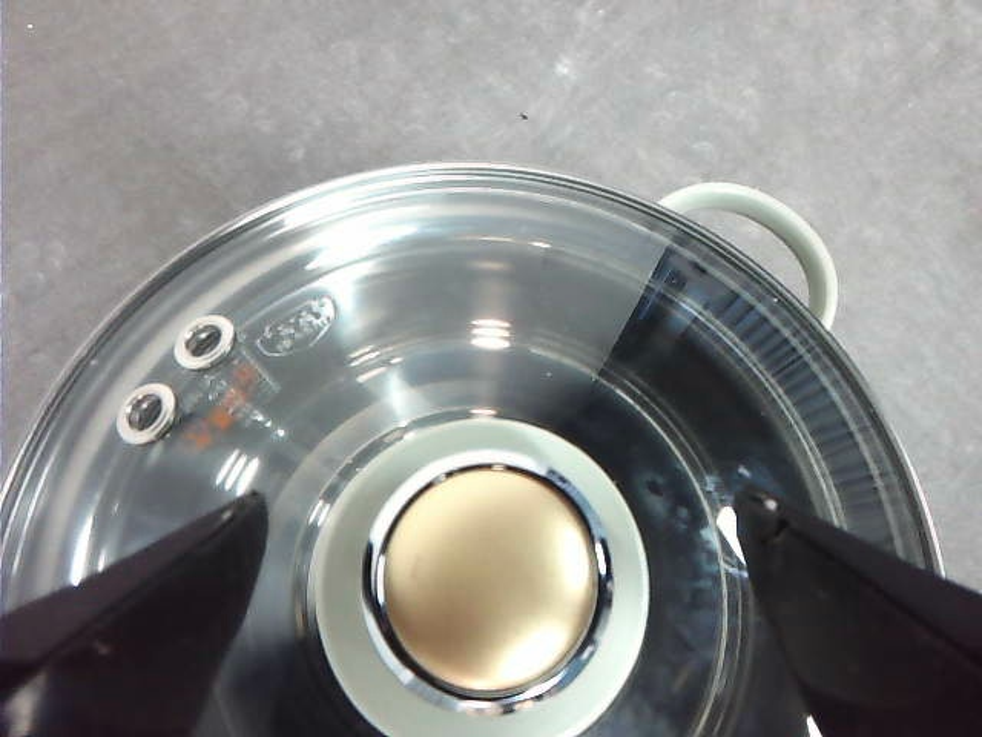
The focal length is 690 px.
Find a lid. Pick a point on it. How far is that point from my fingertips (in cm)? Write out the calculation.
Where the fingertips would meet: at (502, 510), depth ≈ 13.3 cm
Lid: at (393, 338), depth ≈ 24.0 cm
Ahead = object depth − fingertip depth = 24.0 − 13.3 = 10.7 cm
Right of the fingertips ≈ -3.8 cm
Down from the fingertips ≈ -3.8 cm
Total distance = √(ahead² + right² + down²) = √(10.7² + (-3.8)² + (-3.8)²) = 12.0 cm
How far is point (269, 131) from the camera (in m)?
0.377
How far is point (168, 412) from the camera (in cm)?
19.7
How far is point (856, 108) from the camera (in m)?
0.400
